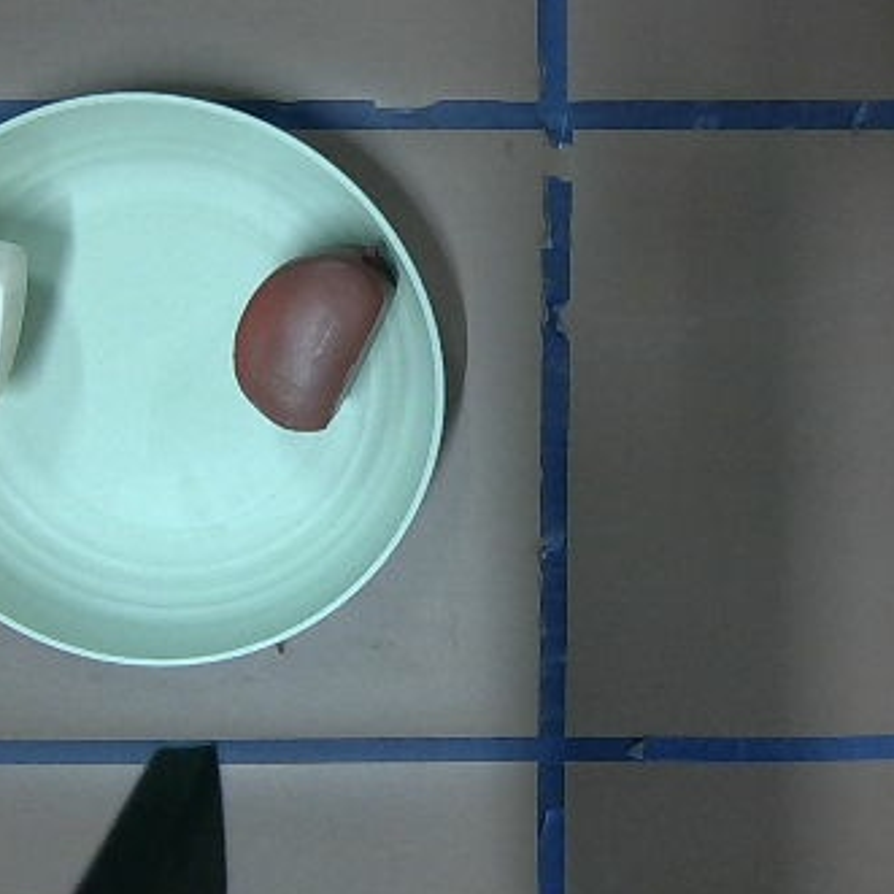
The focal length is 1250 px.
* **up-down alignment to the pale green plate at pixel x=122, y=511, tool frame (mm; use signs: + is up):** -43
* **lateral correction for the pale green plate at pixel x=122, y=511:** left
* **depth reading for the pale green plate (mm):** 453
